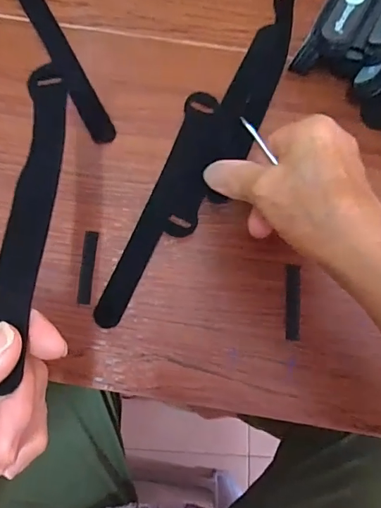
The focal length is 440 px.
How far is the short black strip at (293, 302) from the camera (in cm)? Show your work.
Edge pixels: (293, 264), (292, 341)
Actual size ≈ 5.5 cm
Size in pixels = √((293 − 292)² + (341 − 264)²) = 77 px
Depth = focal length × actual size / size in pixels = 440 × 5.5 / 77 = 31.4 cm
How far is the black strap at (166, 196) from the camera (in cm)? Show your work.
Edge pixels: (212, 95), (110, 329)
Actual size ≈ 19.2 cm
Size in pixels = √((212 − 110)² + (329 − 95)²) = 255 px
Depth = focal length × actual size / size in pixels = 440 × 19.2 / 255 = 33.1 cm
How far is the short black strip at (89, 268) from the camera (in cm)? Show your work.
Edge pixels: (92, 230), (83, 305)
Actual size ≈ 5.5 cm
Size in pixels = √((92 − 83)² + (305 − 230)²) = 76 px
Depth = focal length × actual size / size in pixels = 440 × 5.5 / 76 = 31.8 cm
